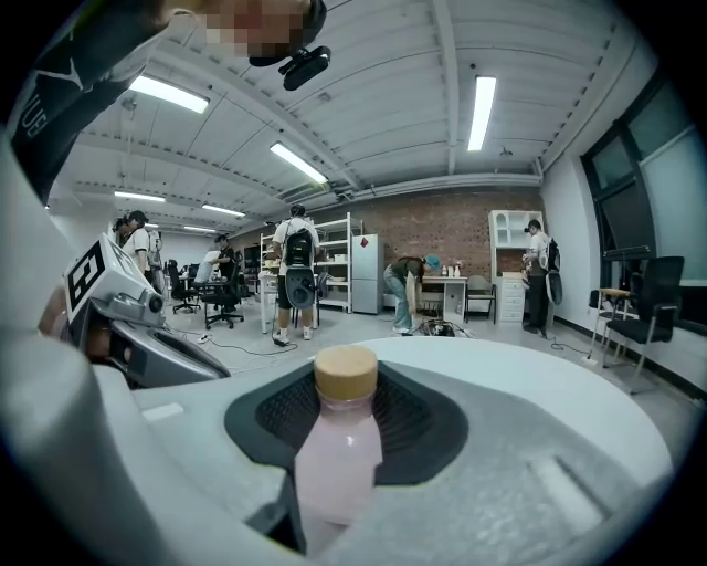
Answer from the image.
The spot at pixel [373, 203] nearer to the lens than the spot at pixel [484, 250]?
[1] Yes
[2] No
2

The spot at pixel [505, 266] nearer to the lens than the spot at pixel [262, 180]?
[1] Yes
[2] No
1

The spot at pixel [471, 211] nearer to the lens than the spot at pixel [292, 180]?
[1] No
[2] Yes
2

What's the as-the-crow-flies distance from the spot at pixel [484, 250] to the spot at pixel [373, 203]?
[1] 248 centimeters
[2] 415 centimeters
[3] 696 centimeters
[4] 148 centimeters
1

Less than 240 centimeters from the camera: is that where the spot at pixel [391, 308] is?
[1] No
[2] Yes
1

